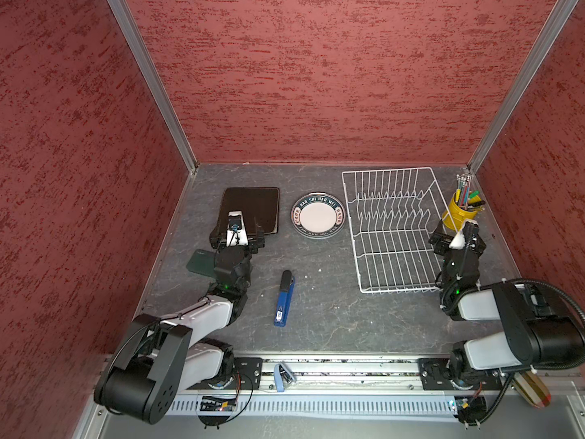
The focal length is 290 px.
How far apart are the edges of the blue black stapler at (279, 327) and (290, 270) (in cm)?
15.4
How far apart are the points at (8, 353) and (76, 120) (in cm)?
47.8
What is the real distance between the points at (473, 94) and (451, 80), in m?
0.11
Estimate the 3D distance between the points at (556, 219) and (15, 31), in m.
1.34
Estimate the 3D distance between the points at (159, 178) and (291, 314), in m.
0.65
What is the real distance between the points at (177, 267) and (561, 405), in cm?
111.1
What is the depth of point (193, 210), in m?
1.09
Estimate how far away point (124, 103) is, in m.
0.85
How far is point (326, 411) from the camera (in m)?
0.71
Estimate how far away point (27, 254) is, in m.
0.56
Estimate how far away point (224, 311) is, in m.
0.62
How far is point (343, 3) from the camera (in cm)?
80.5
